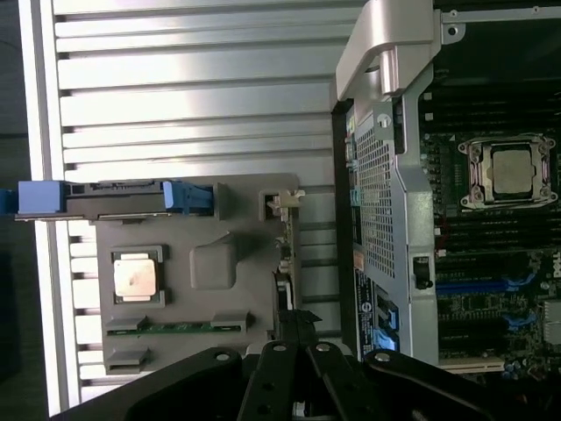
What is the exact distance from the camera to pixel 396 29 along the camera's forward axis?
202 mm

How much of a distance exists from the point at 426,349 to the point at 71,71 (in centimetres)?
42.9

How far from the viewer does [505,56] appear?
0.278 metres

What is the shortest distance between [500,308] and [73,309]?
462 mm

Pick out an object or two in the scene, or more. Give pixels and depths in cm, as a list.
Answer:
- gpu (282, 262): 30.4 cm

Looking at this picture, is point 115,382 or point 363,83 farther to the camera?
point 115,382

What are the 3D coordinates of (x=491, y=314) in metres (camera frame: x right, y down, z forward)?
(0.222, 0.105, 0.359)

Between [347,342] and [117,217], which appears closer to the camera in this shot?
[117,217]

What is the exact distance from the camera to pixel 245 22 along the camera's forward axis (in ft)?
1.204

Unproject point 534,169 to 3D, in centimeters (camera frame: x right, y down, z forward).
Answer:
(26.1, -4.6, 35.0)

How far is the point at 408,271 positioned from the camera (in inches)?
8.16

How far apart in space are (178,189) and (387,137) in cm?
13.6

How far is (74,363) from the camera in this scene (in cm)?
38.1

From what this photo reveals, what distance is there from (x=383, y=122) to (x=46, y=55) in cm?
37.3

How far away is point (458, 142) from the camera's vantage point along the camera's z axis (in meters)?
0.353

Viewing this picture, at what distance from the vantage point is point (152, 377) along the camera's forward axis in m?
0.088

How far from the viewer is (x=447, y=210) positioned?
35.5 centimetres

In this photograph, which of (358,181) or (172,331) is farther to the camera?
(172,331)
